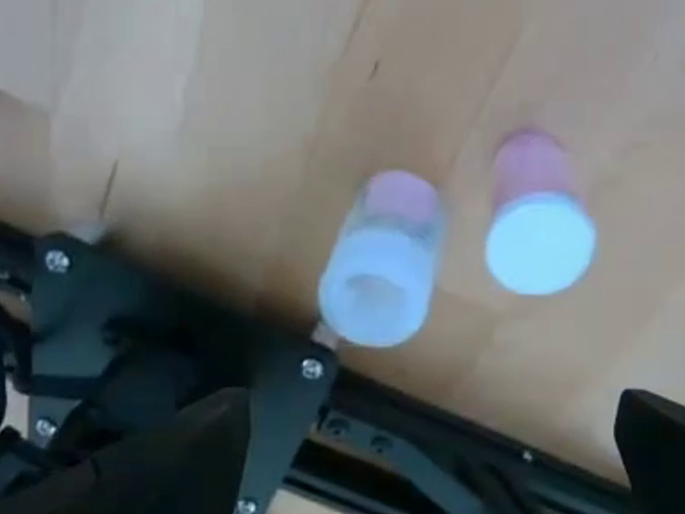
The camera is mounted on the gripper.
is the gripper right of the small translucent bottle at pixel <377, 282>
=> yes
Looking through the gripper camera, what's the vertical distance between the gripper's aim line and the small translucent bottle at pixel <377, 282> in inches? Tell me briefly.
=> About 0.4 inches up.
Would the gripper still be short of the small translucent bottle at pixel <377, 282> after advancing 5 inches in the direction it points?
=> no
